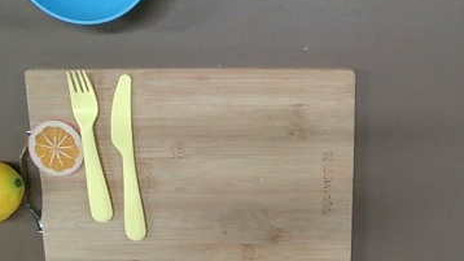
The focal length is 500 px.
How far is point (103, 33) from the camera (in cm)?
50.1
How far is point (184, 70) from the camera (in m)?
0.496
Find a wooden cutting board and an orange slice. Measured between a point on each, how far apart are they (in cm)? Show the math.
Wooden cutting board: at (244, 151), depth ≈ 51.2 cm
Orange slice: at (53, 146), depth ≈ 50.7 cm
Gap in the image plane ≈ 19.3 cm
Depth gap = 51.2 - 50.7 = 0.5 cm
Distance = sqrt(gap in the image plane^2 + depth gap^2) = sqrt(19.3^2 + 0.5^2) = 19.3 cm
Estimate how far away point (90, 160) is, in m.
0.507
